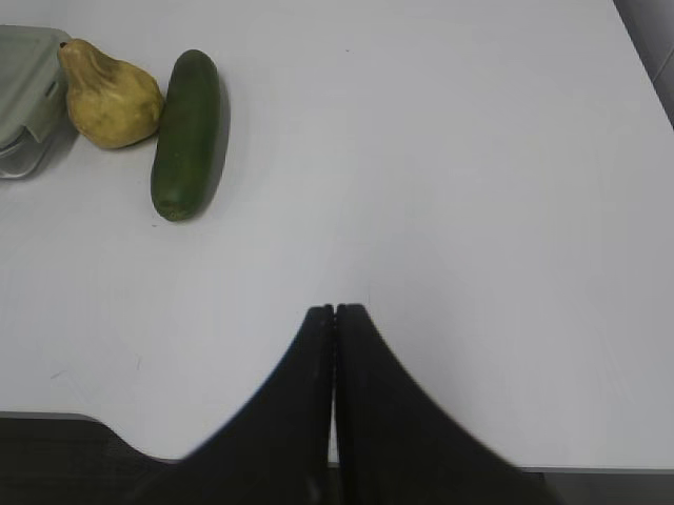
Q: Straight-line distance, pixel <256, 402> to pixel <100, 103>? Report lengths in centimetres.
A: 38.5 cm
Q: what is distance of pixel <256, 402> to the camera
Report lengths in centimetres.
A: 7.9 cm
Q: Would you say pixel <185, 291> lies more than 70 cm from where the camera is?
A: no
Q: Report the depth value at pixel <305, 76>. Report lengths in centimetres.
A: 50.1 cm
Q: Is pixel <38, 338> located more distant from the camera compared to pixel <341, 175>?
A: no
